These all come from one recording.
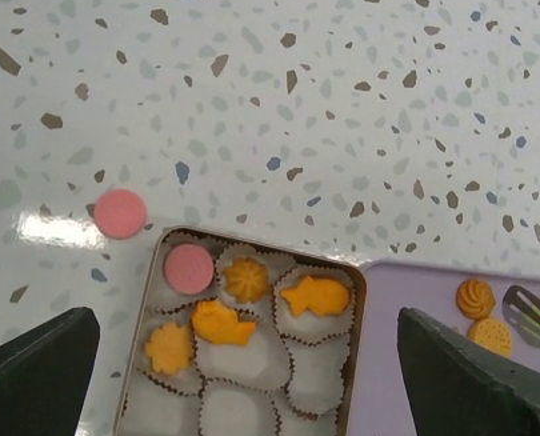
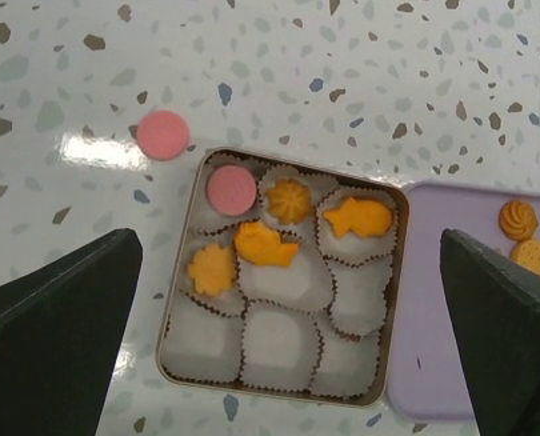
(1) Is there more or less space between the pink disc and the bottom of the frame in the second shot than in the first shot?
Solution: More.
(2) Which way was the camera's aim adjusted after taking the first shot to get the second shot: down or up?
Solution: Down.
